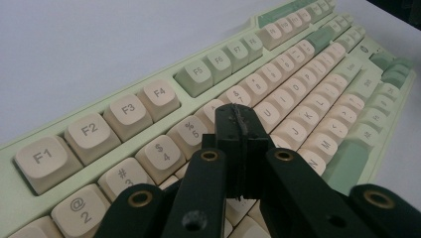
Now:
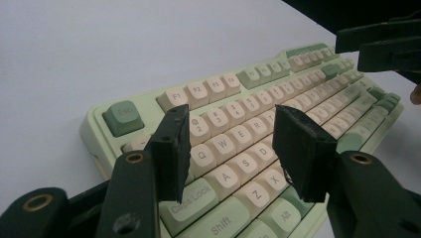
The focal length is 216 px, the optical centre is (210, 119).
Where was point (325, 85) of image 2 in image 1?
[313, 65]
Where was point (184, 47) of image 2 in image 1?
[110, 27]
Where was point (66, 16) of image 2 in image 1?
out of view
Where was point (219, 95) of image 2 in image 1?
[138, 126]
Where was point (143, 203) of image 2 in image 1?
on the gripper
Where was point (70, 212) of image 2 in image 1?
on the gripper
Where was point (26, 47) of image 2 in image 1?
out of view
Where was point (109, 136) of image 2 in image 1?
out of view
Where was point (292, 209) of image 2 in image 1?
out of view
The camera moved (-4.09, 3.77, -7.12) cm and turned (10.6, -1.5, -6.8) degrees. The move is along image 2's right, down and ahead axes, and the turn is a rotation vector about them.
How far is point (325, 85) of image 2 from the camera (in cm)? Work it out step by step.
In image 1: (313, 65)
Lens distortion: small
With the camera's turn undone = (313, 65) rotated by (-10.6, 1.5, 6.8) degrees = (321, 118)
Shift in y = 118 - 85 = 33 px
Pixels from centre = 118 - 119 = -1 px
Depth = (focal length * move down - pixels from centre * move ahead) / shift = (216 * 3.77 - (-1) * (-7.12)) / 33 = (814.32 - 7.12) / 33 = 807.2 / 33 = 24.5 cm
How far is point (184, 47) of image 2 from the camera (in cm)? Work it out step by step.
In image 1: (110, 27)
Lens distortion: small
With the camera's turn undone = (110, 27) rotated by (-10.6, 1.5, 6.8) degrees = (131, 62)
Shift in x = 131 - 184 = -53 px
Pixels from centre = 131 - 210 = -79 px
Depth = (focal length * move right - pixels from centre * move ahead) / shift = (216 * (-4.09) - (-79) * (-7.12)) / (-53) = (-883.44 - 562.48) / (-53) = -1445.92 / (-53) = 27.3 cm
